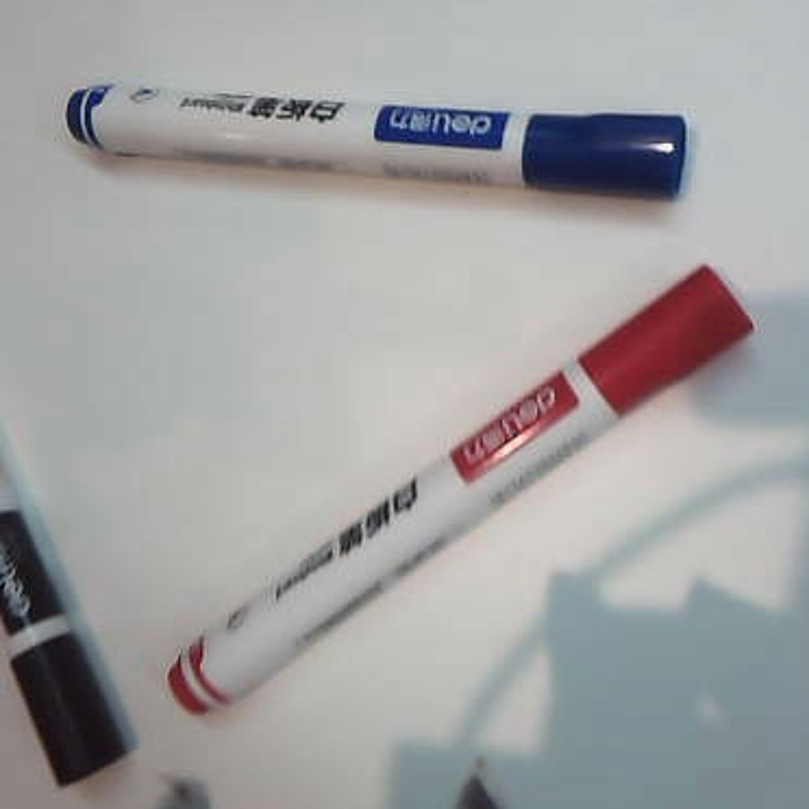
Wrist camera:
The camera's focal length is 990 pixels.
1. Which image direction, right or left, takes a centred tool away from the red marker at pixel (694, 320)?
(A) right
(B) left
(B) left
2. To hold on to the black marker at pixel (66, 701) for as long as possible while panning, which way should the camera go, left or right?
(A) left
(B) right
(A) left
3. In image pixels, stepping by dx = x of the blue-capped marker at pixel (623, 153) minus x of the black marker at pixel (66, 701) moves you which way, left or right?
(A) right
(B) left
(A) right
